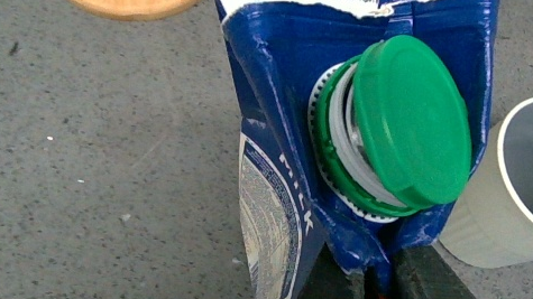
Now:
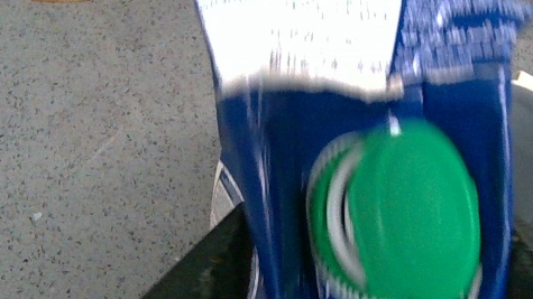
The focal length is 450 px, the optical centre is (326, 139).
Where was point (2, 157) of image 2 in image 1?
[93, 163]
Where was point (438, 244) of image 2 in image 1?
moved
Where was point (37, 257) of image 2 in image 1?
[128, 254]
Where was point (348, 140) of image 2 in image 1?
moved
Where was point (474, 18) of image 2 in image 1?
moved
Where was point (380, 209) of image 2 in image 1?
moved
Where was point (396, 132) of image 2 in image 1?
moved
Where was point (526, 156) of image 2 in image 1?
out of view
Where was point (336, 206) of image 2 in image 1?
moved
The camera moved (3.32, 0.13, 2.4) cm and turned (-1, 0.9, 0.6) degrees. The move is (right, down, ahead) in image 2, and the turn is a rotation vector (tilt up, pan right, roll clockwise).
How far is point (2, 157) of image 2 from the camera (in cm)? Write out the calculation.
In image 1: (93, 163)
Lens distortion: small
With the camera's turn undone = (93, 163) rotated by (1, -0.9, -0.6) degrees = (84, 158)
Parallax in x = 84 - 2 = 82 px
Pixels from centre = 84 - 326 = -242 px
Depth = (focal length · move right - pixels from centre · move ahead) / parallax = (450 · 3.32 - (-242) · 2.4) / 82 = (1494 - (-580.8)) / 82 = 2074.8 / 82 = 25.3 cm
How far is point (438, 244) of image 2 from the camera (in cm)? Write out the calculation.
In image 1: it moved, so can't triangulate
Depth ≈ 7.1 cm
